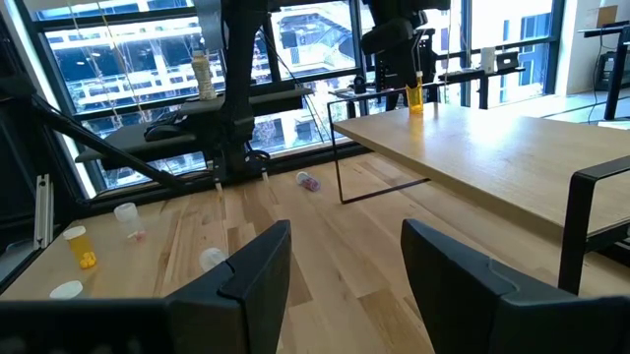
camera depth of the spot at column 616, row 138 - 29 cm
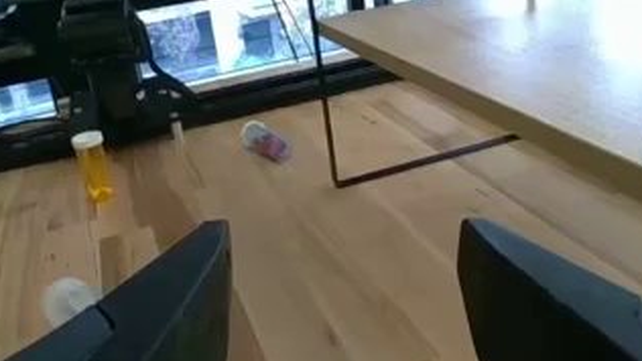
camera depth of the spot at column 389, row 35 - 44 cm
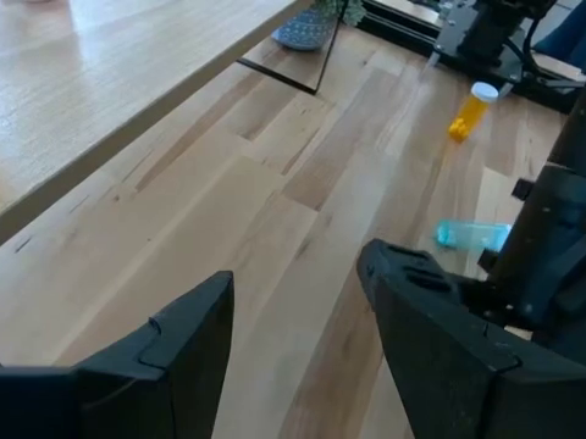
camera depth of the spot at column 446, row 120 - 49 cm
